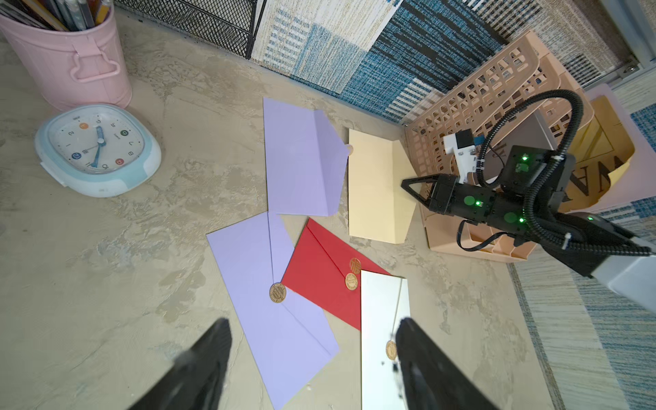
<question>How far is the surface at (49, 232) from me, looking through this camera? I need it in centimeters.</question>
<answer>23.5cm</answer>
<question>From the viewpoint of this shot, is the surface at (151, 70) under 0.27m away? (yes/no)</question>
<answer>No</answer>
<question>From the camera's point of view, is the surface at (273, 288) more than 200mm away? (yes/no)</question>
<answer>Yes</answer>
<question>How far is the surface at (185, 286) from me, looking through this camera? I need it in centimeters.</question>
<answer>27.3cm</answer>
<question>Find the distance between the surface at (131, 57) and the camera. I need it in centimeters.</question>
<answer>34.0cm</answer>
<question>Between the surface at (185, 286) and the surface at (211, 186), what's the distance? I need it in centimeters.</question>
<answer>12.8cm</answer>
